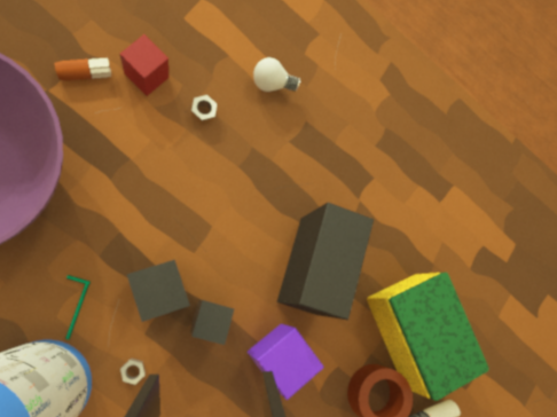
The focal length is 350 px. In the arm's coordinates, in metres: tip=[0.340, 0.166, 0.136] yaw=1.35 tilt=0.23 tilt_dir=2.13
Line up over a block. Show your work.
Block: pixel (211, 322)
Spot straight below the gripper: (193, 343)
Gap right in the image ≈ 0.011 m
Gap up in the image ≈ 0.019 m
Image right, in the arm's axes = (cos(yaw), sin(yaw)) = (cos(1.35), sin(1.35)) = (0.219, 0.976)
Image up, in the arm's axes = (-sin(yaw), cos(yaw)) = (-0.976, 0.219)
Move = gap right × image right + gap up × image up = 0.011 × (0.219, 0.976) + 0.019 × (-0.976, 0.219) = (-0.016, 0.015) m
Goal = tip + move = (0.340, 0.166) + (-0.016, 0.015) = (0.324, 0.181) m
Length of the move = √((-0.016)² + 0.015²) = 0.022 m
Lined up before the move (within 0.02 m)? 0.022 ≥ 0.02, so no
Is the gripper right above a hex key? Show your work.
Hex key: pixel (79, 303)
Spot straight below the gripper: (193, 343)
Gap right in the image ≈ -0.086 m
Gap up in the image ≈ 0.034 m
Image right, in the arm's axes = (cos(yaw), sin(yaw)) = (cos(1.35), sin(1.35)) = (0.219, 0.976)
Image up, in the arm's axes = (-sin(yaw), cos(yaw)) = (-0.976, 0.219)
Move = gap right × image right + gap up × image up = -0.086 × (0.219, 0.976) + 0.034 × (-0.976, 0.219) = (-0.052, -0.076) m
Goal = tip + move = (0.340, 0.166) + (-0.052, -0.076) = (0.288, 0.090) m
Length of the move = √((-0.052)² + (-0.076)²) = 0.092 m
Lined up (within 0.02 m)? 0.092 ≥ 0.02, so no
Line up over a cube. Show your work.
Cube: pixel (158, 290)
Spot straight below the gripper: (193, 343)
Gap right in the image ≈ -0.025 m
Gap up in the image ≈ 0.043 m
Image right, in the arm's axes = (cos(yaw), sin(yaw)) = (cos(1.35), sin(1.35)) = (0.219, 0.976)
Image up, in the arm's axes = (-sin(yaw), cos(yaw)) = (-0.976, 0.219)
Move = gap right × image right + gap up × image up = -0.025 × (0.219, 0.976) + 0.043 × (-0.976, 0.219) = (-0.047, -0.015) m
Goal = tip + move = (0.340, 0.166) + (-0.047, -0.015) = (0.293, 0.151) m
Length of the move = √((-0.047)² + (-0.015)²) = 0.049 m
Lined up before the move (within 0.02 m)? 0.049 ≥ 0.02, so no
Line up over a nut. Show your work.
Nut: pixel (127, 376)
Spot straight below the gripper: (193, 343)
Gap right in the image ≈ -0.050 m
Gap up in the image ≈ -0.021 m
Image right, in the arm's axes = (cos(yaw), sin(yaw)) = (cos(1.35), sin(1.35)) = (0.219, 0.976)
Image up, in the arm's axes = (-sin(yaw), cos(yaw)) = (-0.976, 0.219)
Move = gap right × image right + gap up × image up = -0.050 × (0.219, 0.976) + (-0.021) × (-0.976, 0.219) = (0.010, -0.053) m
Goal = tip + move = (0.340, 0.166) + (0.010, -0.053) = (0.350, 0.113) m
Length of the move = √(0.010² + (-0.053)²) = 0.054 m
Lined up before the move (within 0.02 m)? 0.054 ≥ 0.02, so no
